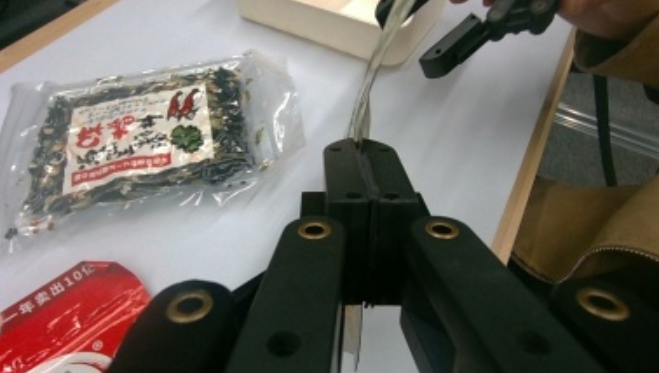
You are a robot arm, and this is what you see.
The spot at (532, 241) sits 353mm from the camera.
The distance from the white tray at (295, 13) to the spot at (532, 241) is 324mm.
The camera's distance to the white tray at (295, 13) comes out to 389mm.
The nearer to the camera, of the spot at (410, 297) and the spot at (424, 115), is the spot at (410, 297).
